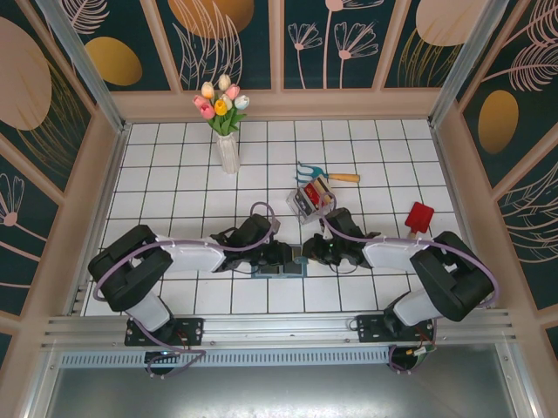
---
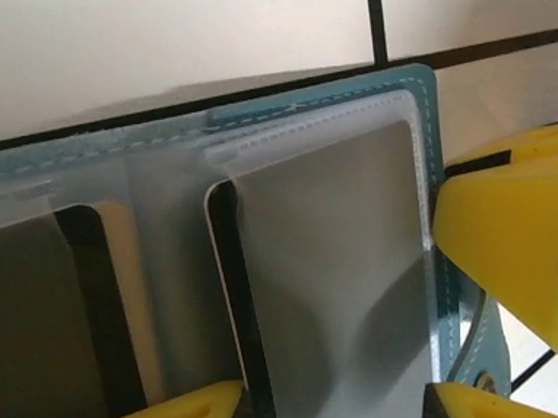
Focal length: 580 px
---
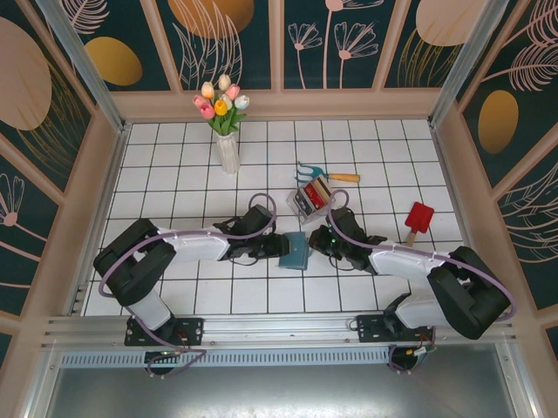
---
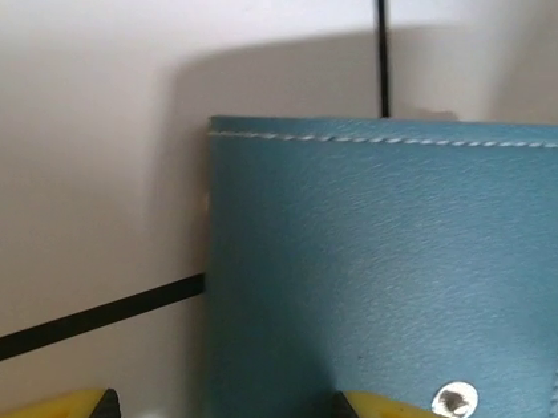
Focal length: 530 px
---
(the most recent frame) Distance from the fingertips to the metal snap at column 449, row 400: 4.3 cm.
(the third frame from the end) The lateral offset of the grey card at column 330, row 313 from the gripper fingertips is 0.2 cm left.
